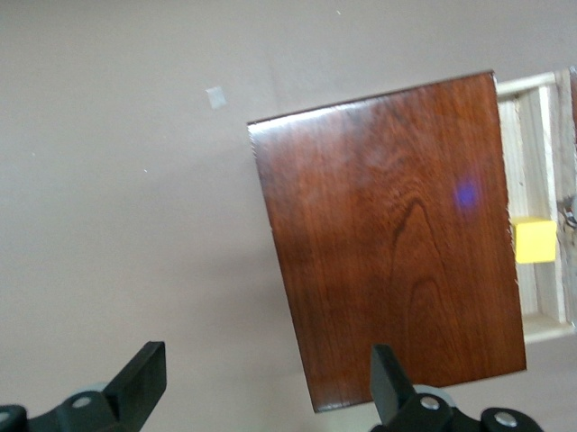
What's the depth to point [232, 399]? 641 mm
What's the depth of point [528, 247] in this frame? 427 mm
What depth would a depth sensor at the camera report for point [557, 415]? 644 mm
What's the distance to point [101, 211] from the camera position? 581 mm
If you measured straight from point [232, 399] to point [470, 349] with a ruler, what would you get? 437 mm
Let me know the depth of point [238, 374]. 632 mm
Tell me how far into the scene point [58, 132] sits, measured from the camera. 559 mm
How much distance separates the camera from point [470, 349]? 397 mm
